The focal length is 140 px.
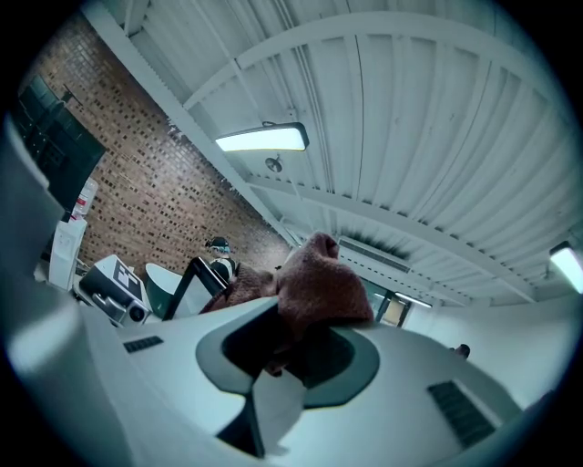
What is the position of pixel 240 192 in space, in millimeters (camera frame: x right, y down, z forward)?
(-958, -771, 2505)

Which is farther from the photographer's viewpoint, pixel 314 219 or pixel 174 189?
pixel 314 219

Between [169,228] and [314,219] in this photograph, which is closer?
[169,228]

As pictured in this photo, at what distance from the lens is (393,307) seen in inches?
138.28

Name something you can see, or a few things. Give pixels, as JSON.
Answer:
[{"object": "cloth", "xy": [313, 283]}]

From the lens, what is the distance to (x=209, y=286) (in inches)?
5.74

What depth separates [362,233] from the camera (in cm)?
232.6

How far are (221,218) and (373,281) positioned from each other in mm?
4733

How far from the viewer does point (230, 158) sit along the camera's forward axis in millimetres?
2069

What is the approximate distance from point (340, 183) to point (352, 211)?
36.9cm

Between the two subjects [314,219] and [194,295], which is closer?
[194,295]

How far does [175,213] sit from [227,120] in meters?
1.49

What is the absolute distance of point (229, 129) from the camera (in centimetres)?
155.8

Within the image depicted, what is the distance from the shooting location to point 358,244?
2.27 meters

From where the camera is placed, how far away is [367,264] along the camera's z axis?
3843 mm

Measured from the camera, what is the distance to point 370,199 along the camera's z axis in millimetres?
1475

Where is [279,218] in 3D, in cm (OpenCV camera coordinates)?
(-29.2, -39.8, 373.6)

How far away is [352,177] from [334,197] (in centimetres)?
43.0
